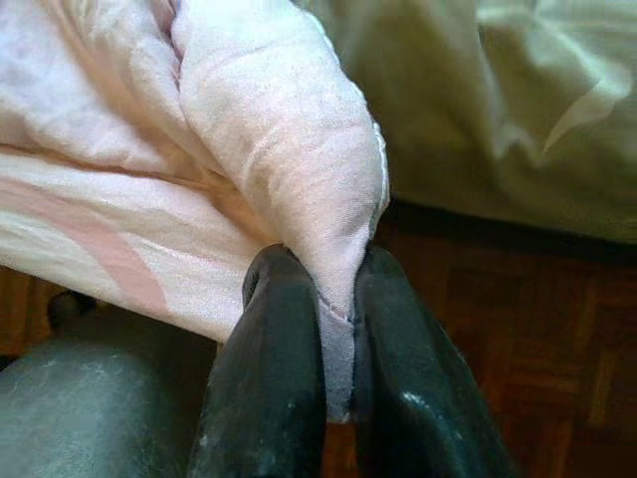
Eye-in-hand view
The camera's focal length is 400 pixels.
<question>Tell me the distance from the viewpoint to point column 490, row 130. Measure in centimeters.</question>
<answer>Approx. 23.6 centimeters</answer>
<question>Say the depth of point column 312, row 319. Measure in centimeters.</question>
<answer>Approx. 6.4 centimeters</answer>
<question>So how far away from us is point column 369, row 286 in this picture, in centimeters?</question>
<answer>Approx. 7.0 centimeters</answer>
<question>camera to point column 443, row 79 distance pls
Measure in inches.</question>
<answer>Approx. 8.5 inches</answer>
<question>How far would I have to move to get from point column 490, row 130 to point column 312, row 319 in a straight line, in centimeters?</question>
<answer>Approx. 21.6 centimeters</answer>
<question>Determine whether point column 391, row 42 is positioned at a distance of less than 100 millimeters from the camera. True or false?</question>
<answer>False</answer>
